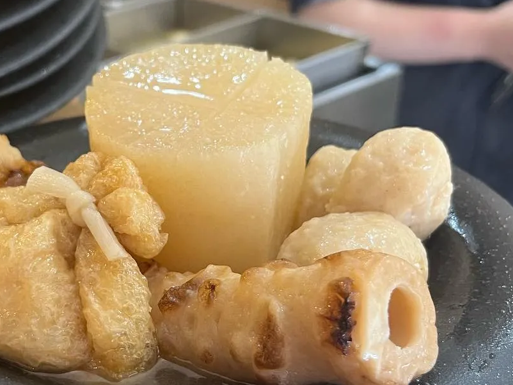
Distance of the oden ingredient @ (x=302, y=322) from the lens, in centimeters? 26.6
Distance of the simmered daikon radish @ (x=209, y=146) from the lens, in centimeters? 31.3
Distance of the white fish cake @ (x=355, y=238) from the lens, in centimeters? 29.7
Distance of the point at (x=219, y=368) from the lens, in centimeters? 28.9
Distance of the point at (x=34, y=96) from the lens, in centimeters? 43.5
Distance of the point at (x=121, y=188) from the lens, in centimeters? 29.4
